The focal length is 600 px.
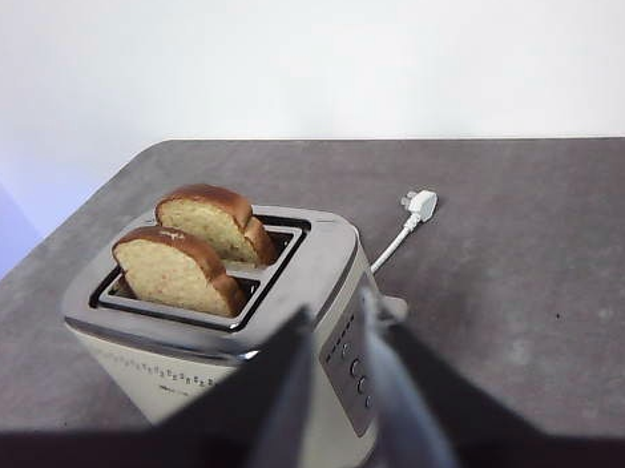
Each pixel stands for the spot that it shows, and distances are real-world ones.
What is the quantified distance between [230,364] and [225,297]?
0.203 feet

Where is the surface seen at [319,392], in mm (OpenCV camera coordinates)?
(6, 115, 442)

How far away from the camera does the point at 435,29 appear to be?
2.473ft

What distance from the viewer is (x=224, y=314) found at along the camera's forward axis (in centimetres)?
47.0

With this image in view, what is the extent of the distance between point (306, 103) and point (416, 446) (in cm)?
88.1

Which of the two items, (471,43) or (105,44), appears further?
(105,44)

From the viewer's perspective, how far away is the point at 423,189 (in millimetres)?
780

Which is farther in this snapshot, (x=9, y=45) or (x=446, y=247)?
(x=9, y=45)

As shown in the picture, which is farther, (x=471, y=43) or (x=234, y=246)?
(x=471, y=43)

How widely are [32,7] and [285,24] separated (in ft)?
1.655

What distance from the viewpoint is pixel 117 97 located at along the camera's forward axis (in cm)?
113.0

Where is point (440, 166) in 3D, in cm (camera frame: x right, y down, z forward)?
(17.5, -9.2, 80.7)

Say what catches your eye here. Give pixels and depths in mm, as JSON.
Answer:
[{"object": "loose plug", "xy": [419, 205], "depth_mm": 719}]

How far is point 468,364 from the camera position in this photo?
55.9cm

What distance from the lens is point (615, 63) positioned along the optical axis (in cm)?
67.5

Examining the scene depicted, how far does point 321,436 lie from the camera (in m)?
0.464

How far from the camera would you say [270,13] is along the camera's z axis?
2.803 ft

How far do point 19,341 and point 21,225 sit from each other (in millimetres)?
809
